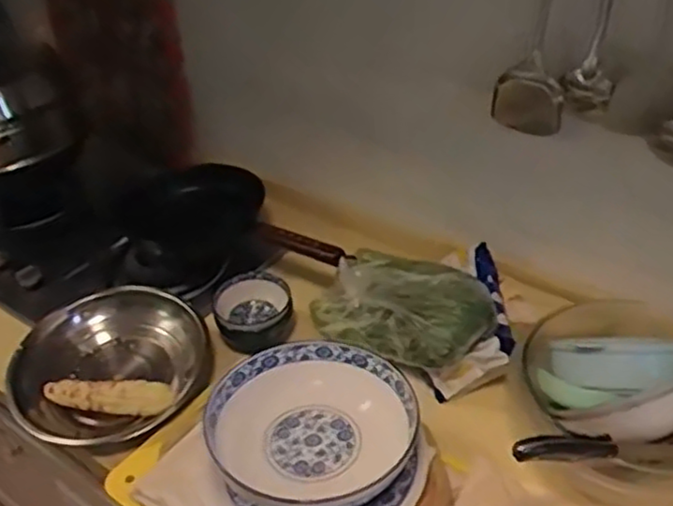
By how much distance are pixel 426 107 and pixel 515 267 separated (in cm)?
64.3

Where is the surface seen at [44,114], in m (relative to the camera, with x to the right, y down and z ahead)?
(-0.492, -0.233, 1.213)

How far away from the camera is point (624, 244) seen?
101.3cm

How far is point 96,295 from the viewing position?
107.0 centimetres

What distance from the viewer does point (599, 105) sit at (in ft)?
2.872

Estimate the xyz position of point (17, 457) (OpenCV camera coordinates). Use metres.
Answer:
(-0.561, 0.360, 1.276)

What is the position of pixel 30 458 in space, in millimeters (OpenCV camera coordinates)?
(-539, 362, 1278)

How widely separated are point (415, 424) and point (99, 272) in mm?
734

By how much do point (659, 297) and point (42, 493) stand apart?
1.113 metres

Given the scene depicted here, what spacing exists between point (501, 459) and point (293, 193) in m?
0.709

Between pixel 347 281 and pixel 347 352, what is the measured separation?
16.4 centimetres

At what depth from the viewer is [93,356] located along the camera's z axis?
105.6 cm

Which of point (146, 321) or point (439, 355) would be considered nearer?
point (439, 355)

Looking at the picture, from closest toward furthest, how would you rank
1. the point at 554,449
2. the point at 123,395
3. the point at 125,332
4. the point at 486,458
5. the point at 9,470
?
the point at 554,449, the point at 486,458, the point at 123,395, the point at 125,332, the point at 9,470

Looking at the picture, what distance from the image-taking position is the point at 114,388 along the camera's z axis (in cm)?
96.1

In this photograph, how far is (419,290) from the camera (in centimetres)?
94.4

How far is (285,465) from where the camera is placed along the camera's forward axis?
2.542 ft

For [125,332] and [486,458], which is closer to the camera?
[486,458]

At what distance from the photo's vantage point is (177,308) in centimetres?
102.2

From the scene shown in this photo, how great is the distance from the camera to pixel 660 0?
75.9 centimetres

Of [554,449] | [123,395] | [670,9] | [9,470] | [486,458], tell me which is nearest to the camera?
[554,449]

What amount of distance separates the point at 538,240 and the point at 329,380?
40.8 centimetres

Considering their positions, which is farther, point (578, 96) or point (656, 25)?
point (578, 96)
